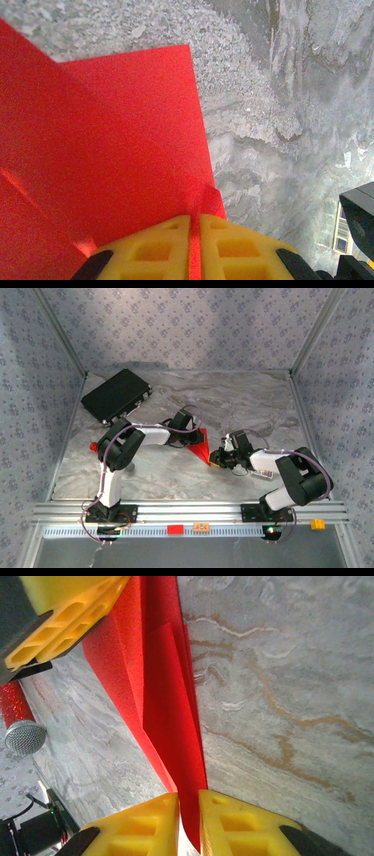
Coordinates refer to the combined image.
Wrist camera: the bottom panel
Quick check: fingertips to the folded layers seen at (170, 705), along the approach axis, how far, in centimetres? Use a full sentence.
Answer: The along-axis distance from the fingertips to the folded layers seen at (170, 705) works out to 1.6 cm.
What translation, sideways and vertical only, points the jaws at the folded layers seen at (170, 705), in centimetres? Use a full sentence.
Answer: The sideways and vertical offset from the gripper's axis to the folded layers seen at (170, 705) is 0.8 cm left and 3.7 cm up.
